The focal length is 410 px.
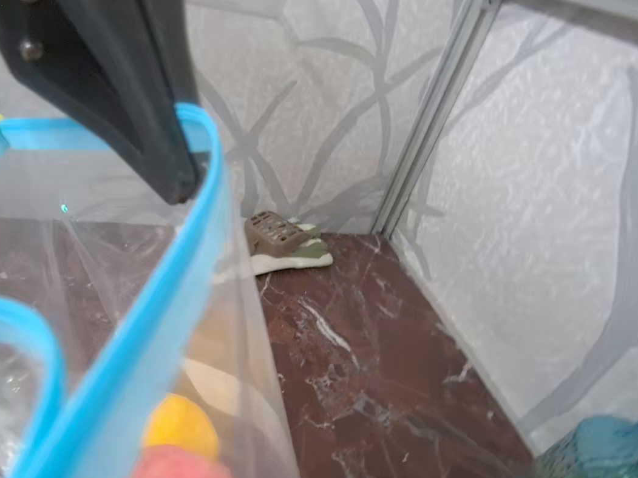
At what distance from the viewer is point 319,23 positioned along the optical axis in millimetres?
630

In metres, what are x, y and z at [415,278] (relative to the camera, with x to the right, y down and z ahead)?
(0.148, 0.065, 0.741)

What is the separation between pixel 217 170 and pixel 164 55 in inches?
1.18

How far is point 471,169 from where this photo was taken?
69.6 centimetres

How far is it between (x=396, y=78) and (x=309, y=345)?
0.418 m

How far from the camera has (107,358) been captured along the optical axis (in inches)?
2.09

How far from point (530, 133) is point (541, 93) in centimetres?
4.4

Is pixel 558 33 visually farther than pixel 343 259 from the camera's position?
No

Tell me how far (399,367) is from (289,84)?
418 millimetres

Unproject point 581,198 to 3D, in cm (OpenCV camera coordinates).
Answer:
(27.8, -3.8, 55.6)

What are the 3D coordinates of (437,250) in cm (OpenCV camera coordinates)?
(18.0, 2.1, 74.2)

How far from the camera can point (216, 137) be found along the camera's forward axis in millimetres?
105

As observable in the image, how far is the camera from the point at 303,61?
651mm

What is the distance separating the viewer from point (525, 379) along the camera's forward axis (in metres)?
0.591

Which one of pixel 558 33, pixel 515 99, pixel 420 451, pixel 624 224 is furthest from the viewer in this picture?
pixel 515 99

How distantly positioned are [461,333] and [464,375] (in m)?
0.078

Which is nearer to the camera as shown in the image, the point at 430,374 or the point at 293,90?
the point at 430,374

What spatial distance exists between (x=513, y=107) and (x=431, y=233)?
0.203 meters

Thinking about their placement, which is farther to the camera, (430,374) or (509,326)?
(509,326)

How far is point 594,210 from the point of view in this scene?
1.784 ft

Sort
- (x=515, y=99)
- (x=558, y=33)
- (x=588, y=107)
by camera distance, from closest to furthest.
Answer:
(x=588, y=107) → (x=558, y=33) → (x=515, y=99)

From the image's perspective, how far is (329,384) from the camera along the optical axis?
0.505 m

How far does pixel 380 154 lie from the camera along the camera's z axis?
2.570ft
